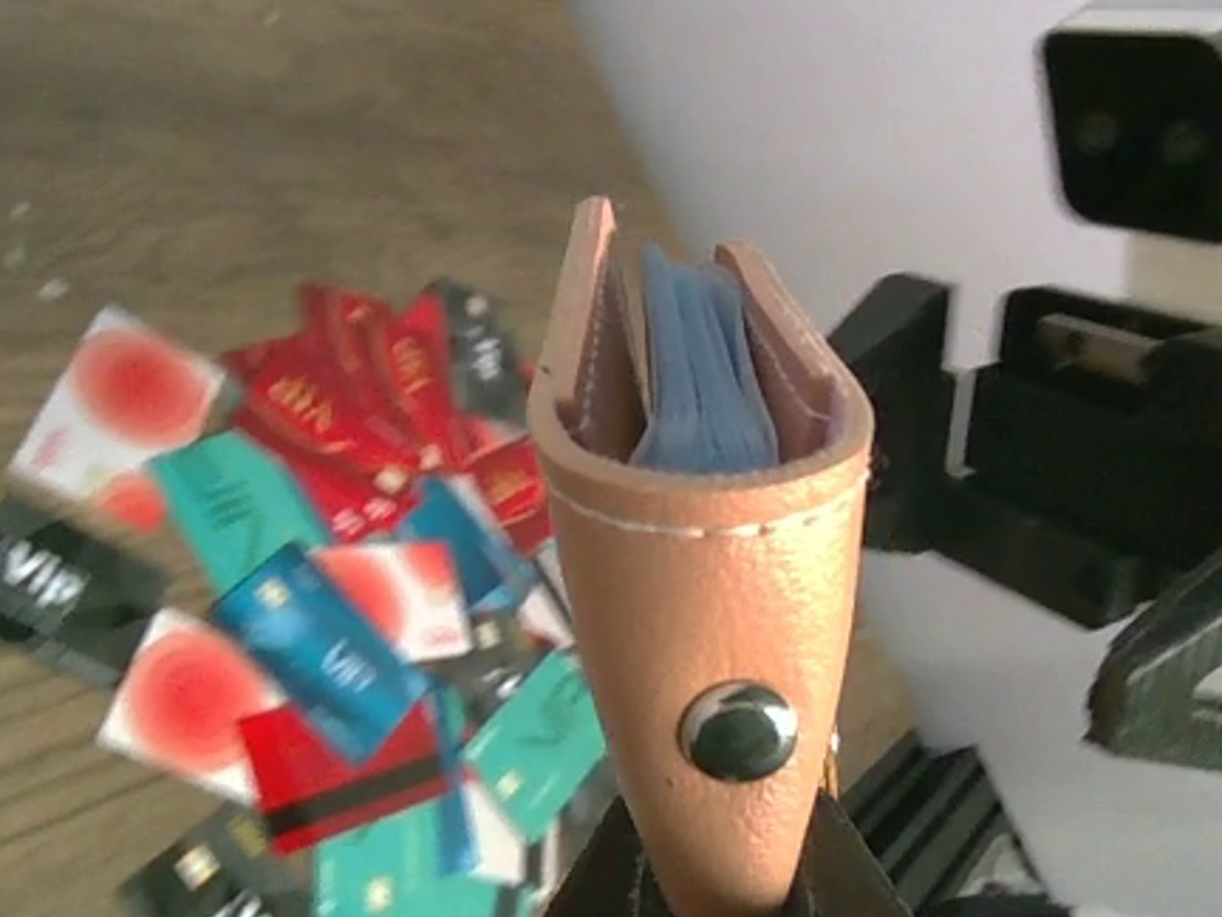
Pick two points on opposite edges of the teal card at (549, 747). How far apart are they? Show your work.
Real size ≈ 5.5 cm
Edge pixels: (503, 705), (585, 780)
Apparent size = √((585 − 503)² + (780 − 705)²) = 111 px
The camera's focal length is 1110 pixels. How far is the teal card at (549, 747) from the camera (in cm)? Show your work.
Distance from the camera = focal length × real size / apparent size = 1110 × 5.5 / 111 = 55.0 cm
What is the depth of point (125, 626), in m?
0.40
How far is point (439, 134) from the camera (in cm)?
67.0
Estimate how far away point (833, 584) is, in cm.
6.5
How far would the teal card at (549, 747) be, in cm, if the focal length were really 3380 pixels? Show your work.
Distance from the camera = focal length × real size / apparent size = 3380 × 5.5 / 111 = 167.5 cm
